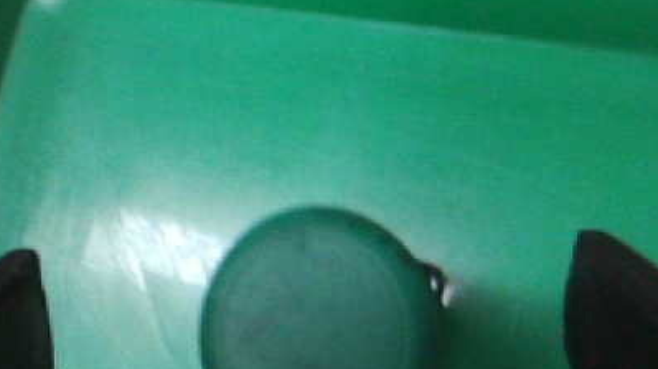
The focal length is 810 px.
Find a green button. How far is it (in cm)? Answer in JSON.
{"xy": [322, 313], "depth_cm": 12.9}
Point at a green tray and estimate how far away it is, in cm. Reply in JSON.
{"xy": [493, 91], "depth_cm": 21.4}
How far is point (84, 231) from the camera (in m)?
0.222
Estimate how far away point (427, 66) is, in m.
0.219
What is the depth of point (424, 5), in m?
0.215
